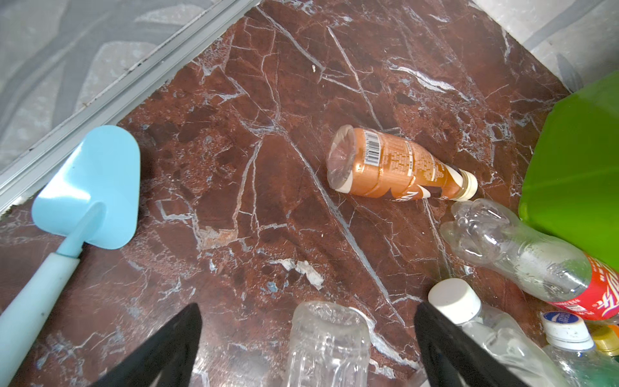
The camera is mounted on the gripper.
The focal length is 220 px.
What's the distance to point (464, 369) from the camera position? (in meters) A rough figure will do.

Around 0.07 m.

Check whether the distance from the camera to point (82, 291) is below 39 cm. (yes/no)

yes

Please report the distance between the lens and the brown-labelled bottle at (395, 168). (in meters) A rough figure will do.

0.18 m, roughly.

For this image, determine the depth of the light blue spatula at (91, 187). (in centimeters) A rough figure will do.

It's about 18 cm away.

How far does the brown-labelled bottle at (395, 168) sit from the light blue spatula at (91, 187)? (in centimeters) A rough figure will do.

25 cm

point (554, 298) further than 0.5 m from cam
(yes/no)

no

